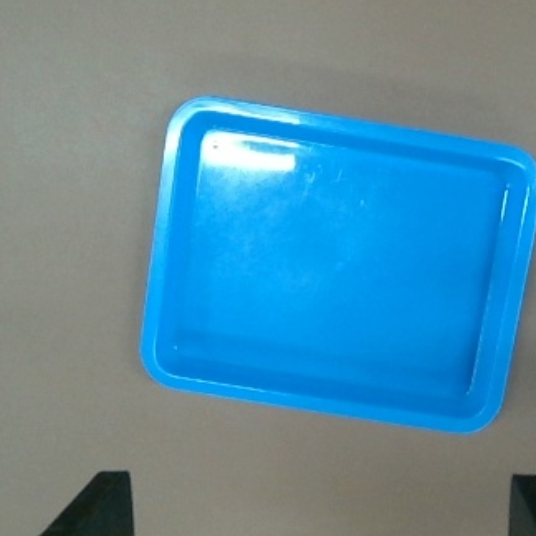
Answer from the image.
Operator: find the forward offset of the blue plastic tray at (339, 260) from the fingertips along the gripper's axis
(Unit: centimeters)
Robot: 43.8 centimeters in the pointing direction.
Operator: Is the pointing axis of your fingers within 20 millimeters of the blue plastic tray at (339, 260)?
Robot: No
